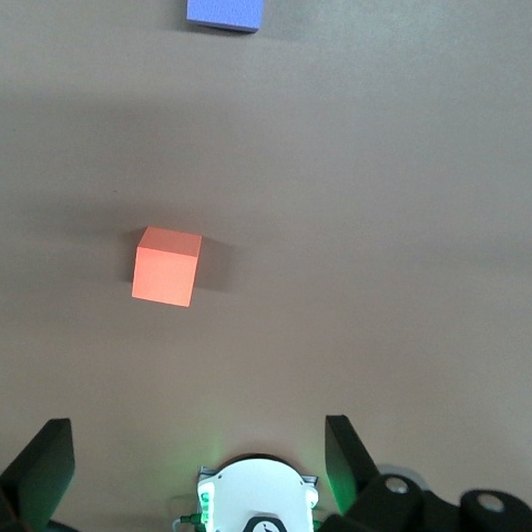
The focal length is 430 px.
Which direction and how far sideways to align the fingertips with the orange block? 0.048 m to the left
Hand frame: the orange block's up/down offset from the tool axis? 0.042 m up
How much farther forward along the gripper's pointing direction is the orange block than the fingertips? 0.277 m
